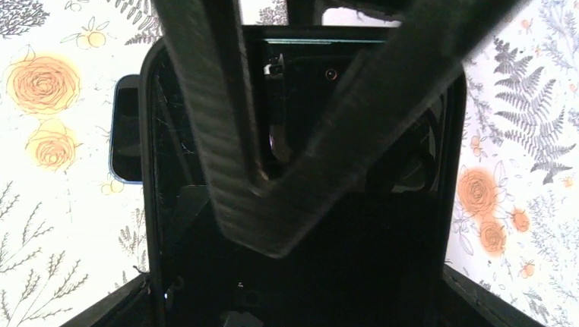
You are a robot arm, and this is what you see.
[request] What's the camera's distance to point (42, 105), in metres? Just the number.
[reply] 0.20
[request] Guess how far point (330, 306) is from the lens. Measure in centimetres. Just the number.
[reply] 8
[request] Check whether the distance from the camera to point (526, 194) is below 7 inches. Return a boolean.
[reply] False
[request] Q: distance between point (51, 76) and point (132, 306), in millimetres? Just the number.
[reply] 188
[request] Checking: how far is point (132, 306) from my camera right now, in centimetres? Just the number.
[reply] 8
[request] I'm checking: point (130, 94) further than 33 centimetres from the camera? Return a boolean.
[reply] False
